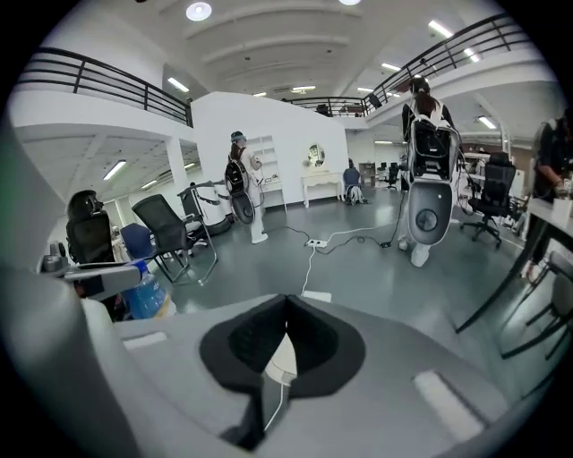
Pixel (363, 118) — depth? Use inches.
About 159.2 inches.
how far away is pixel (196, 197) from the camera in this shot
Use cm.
About 222.6 centimeters.
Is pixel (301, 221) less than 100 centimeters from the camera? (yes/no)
No.
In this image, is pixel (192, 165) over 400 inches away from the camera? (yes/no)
No.
